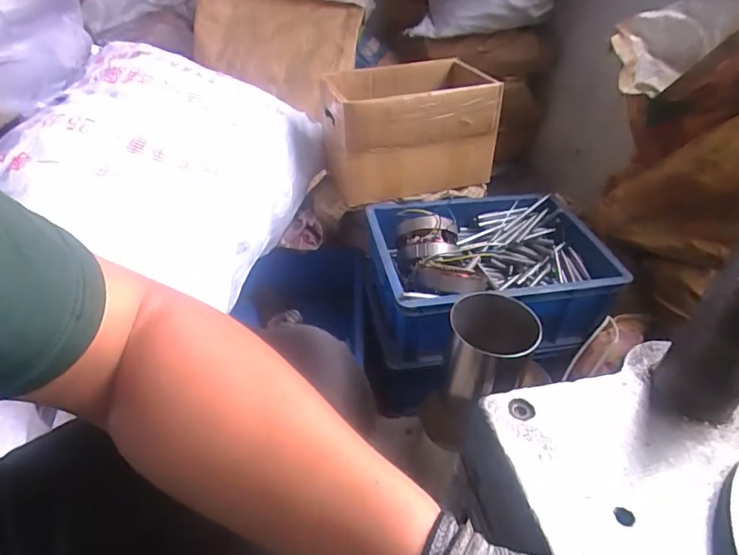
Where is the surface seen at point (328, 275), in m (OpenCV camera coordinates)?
(-0.083, -0.003, 1.013)

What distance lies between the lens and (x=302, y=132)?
1034 mm

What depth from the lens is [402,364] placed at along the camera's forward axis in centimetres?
85.1

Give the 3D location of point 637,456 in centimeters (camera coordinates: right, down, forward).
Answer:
(21.1, 14.1, 39.0)

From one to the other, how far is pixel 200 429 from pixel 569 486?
27.0 cm

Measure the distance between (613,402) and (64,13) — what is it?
1705 mm

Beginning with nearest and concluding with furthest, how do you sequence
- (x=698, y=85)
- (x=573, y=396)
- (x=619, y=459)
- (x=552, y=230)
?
1. (x=619, y=459)
2. (x=573, y=396)
3. (x=698, y=85)
4. (x=552, y=230)

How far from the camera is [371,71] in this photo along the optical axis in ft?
3.256

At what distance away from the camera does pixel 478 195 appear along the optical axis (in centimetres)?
106.1

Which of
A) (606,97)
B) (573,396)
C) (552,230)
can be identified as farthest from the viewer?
(606,97)

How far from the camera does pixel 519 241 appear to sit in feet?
3.291

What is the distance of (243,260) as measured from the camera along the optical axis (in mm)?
762

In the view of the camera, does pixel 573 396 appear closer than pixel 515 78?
Yes

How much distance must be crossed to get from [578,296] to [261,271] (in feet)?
2.003

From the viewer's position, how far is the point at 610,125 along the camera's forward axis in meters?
1.340

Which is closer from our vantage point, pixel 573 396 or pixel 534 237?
pixel 573 396

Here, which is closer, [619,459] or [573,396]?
[619,459]

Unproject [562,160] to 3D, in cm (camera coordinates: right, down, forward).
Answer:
(60.3, -36.4, 154.2)

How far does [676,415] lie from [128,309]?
0.430 metres

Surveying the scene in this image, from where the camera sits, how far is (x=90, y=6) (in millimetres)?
1665

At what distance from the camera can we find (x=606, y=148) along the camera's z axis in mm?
1402

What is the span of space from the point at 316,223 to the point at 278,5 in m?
0.772

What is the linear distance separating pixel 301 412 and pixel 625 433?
0.947ft
